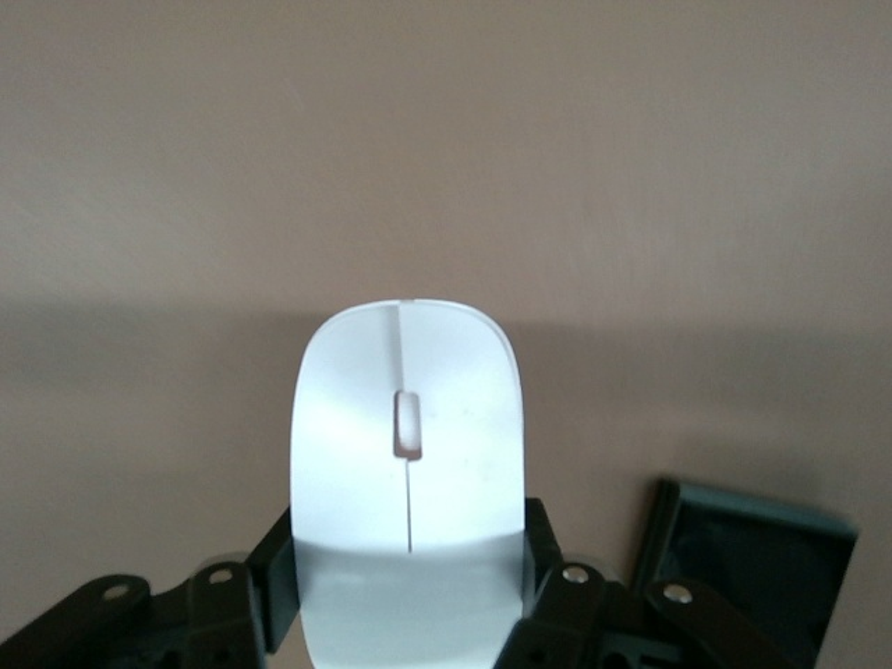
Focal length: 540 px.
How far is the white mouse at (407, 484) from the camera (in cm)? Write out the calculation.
Actual size ~ 5.9 cm
Endpoints: (291, 484), (523, 484)
Size in the image = 523 - 291 = 232 px
Depth = focal length * actual size / size in the image = 540 * 5.9 / 232 = 13.7 cm
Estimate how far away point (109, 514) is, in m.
0.197
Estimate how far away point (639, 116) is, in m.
0.194
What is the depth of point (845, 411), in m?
0.207
